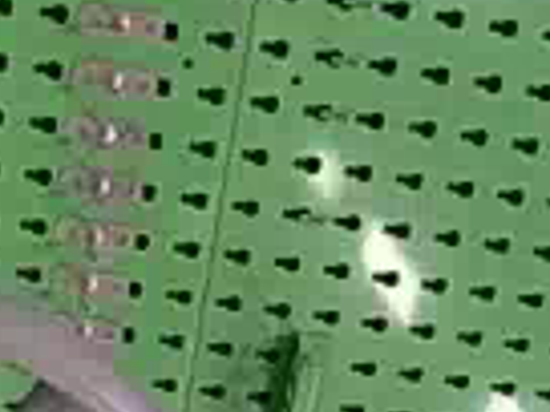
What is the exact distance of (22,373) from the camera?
867 mm

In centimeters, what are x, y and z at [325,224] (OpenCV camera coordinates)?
(4.7, 1.9, 85.2)

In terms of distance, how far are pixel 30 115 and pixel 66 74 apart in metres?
0.05

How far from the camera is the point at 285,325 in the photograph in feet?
2.88

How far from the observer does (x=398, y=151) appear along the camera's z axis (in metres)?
0.84

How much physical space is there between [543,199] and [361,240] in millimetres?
176

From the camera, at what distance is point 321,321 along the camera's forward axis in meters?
0.88

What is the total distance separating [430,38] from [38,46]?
0.35 meters

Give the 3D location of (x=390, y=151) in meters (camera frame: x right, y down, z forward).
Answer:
(0.105, -0.049, 0.840)

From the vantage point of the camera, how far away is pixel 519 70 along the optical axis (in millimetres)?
830

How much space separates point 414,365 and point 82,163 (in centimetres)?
39.0

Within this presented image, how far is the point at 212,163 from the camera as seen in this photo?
2.716 ft

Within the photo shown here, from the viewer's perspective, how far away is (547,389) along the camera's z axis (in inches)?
36.29

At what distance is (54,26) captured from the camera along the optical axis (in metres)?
0.78

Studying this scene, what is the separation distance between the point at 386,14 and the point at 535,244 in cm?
26.8

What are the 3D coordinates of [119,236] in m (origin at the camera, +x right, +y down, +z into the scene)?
(-0.152, 0.030, 0.837)

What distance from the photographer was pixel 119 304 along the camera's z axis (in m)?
0.86

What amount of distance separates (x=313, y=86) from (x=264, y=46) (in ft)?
0.19
